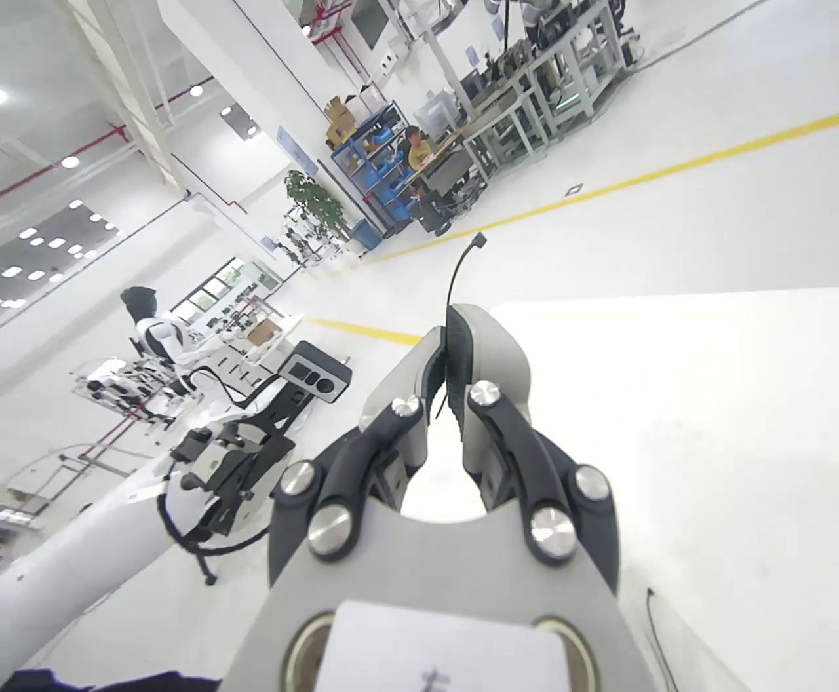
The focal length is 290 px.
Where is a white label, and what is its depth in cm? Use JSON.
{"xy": [380, 647], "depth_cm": 4.6}
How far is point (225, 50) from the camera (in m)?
3.764
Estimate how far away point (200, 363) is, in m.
2.381
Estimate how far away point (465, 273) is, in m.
2.504
